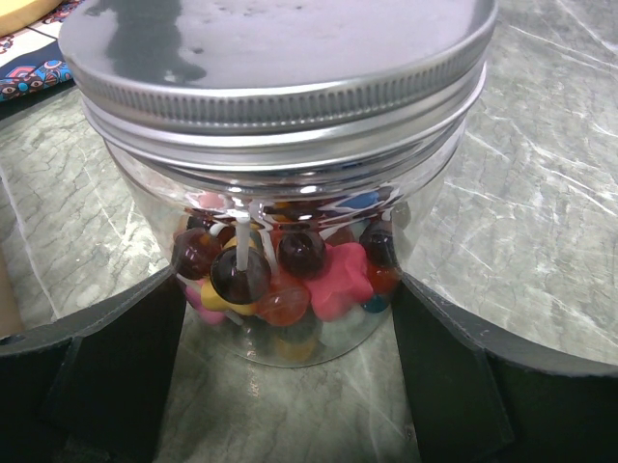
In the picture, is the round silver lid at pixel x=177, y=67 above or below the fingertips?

above

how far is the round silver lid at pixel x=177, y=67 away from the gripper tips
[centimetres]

10.5

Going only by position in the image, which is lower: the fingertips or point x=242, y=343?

point x=242, y=343

